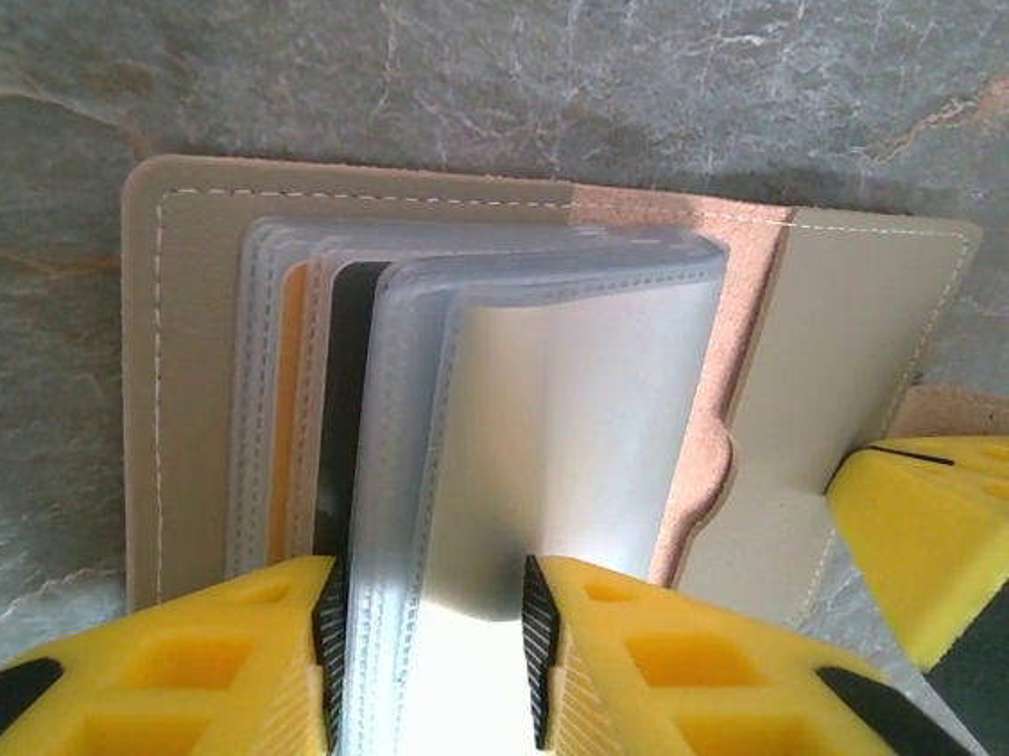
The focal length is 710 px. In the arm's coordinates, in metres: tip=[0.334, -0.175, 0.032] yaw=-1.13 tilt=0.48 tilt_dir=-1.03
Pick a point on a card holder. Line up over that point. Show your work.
Card holder: pixel (592, 509)
Going straight down, the gripper lands at: (434, 586)
Error right in the picture ≈ 0.027 m
Error up in the picture ≈ 0.003 m
Picture right, in the arm's axes = (cos(yaw), sin(yaw)) = (cos(-1.13), sin(-1.13)) = (0.427, -0.904)
Picture up, in the arm's axes = (-sin(yaw), cos(yaw)) = (0.904, 0.427)
Move = error right × picture right + error up × picture up = 0.027 × (0.427, -0.904) + 0.003 × (0.904, 0.427) = (0.014, -0.023) m
New position = tip + move = (0.334, -0.175) + (0.014, -0.023) = (0.348, -0.198) m
Length of the move = √(0.014² + (-0.023)²) = 0.027 m
Lined up to begin with (within 0.02 m)? 0.027 ≥ 0.02, so no
